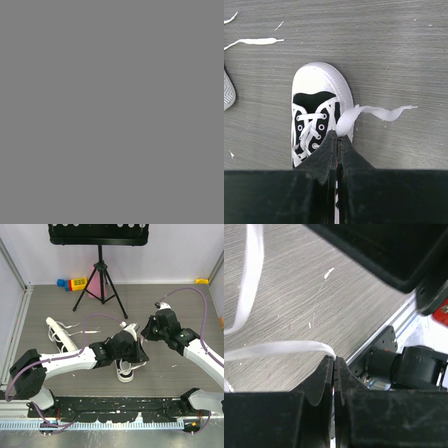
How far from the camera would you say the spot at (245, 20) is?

approximately 405 mm

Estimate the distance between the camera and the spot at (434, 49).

approximately 261 mm

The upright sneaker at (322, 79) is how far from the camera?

approximately 292 mm

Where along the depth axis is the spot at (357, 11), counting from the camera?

approximately 303 mm

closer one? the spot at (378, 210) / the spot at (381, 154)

the spot at (378, 210)

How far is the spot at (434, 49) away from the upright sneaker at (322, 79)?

approximately 156 mm

